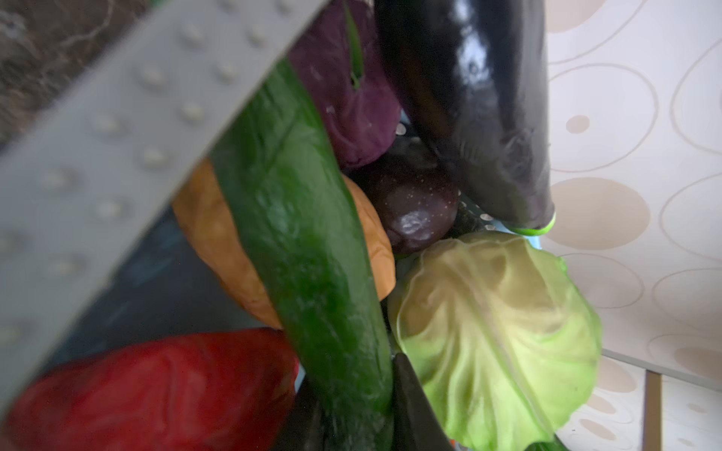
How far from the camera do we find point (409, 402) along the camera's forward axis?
69 mm

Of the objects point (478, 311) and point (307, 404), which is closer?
point (307, 404)

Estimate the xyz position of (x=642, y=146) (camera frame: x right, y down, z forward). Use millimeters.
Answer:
(265, -70, 234)

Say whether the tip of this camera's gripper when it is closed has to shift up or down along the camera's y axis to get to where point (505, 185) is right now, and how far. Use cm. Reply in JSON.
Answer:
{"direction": "up", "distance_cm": 6.6}

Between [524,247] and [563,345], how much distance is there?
0.141 ft

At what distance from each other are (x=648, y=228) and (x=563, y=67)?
0.19 m

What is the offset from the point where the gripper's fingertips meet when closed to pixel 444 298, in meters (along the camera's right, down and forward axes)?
(0.040, -0.020, 0.021)

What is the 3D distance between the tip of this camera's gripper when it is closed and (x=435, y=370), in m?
0.04

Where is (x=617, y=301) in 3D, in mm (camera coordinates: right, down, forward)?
(357, 97, 346)

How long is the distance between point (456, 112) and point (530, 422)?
0.12 m

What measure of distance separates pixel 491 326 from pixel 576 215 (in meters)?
0.29

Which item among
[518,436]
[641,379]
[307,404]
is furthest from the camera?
[641,379]

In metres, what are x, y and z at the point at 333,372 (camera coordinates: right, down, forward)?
(-0.006, 0.035, 0.065)

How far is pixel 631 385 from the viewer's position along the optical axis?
1.391 feet

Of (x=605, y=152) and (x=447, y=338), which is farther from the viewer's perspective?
(x=605, y=152)

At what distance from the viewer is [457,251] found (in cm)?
12.5

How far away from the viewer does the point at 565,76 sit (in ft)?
0.77

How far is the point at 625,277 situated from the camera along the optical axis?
320mm

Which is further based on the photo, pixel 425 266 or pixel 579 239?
pixel 579 239

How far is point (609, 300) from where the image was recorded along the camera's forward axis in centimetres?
35.2

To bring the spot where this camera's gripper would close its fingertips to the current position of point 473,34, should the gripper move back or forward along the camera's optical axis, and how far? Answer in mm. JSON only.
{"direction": "back", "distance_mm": 34}

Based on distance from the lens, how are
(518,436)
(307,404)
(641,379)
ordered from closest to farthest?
(307,404) < (518,436) < (641,379)

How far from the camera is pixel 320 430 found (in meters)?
0.07

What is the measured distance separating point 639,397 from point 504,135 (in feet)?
2.07

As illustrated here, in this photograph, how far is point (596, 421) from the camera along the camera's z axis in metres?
0.54

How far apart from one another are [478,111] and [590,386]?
0.443 feet

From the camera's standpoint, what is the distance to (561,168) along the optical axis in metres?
0.28
